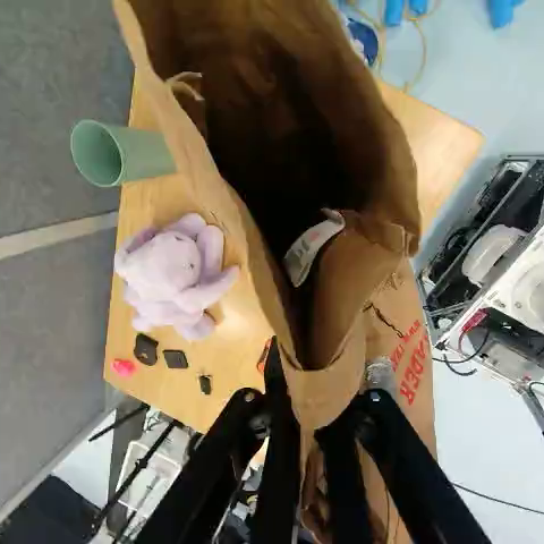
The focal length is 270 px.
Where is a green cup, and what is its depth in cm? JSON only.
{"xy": [136, 154], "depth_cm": 40.2}
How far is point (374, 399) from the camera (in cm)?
12.3
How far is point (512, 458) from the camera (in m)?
1.550
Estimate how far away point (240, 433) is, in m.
0.109
